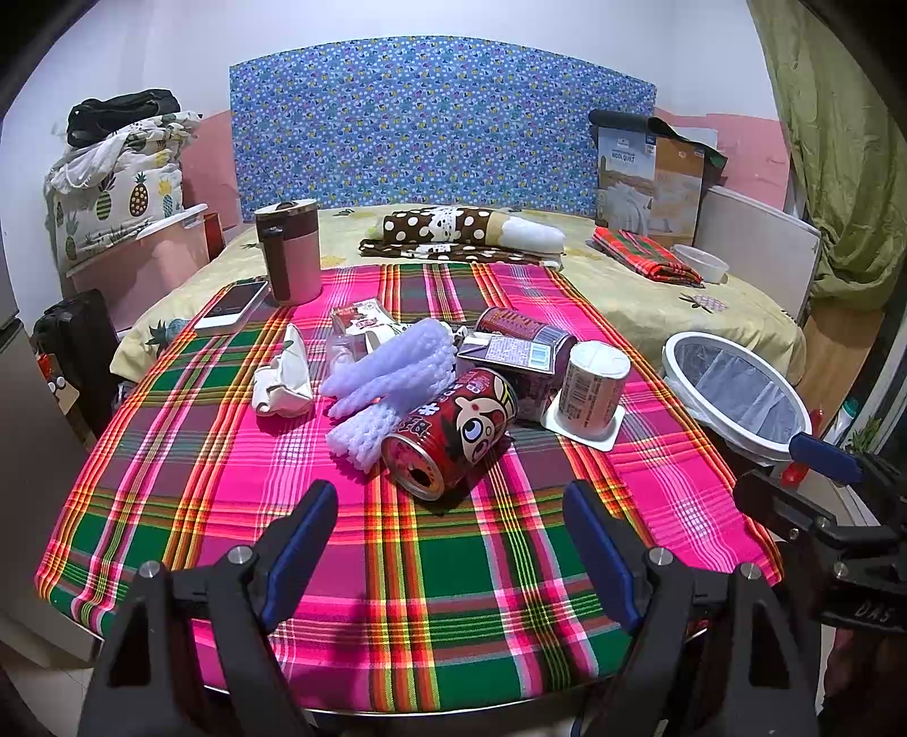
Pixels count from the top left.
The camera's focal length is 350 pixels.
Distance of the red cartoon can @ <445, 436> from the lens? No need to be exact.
The red cartoon can @ <445, 436> sits about 19 cm away.

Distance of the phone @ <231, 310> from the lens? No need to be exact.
The phone @ <231, 310> sits about 39 cm away.

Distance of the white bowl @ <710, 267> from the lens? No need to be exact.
The white bowl @ <710, 267> sits about 92 cm away.

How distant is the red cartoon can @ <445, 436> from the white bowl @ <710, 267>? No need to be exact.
Roughly 126 cm.

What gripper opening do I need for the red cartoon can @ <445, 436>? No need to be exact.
4 cm, roughly.

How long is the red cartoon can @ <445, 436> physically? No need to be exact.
That's around 10 cm.

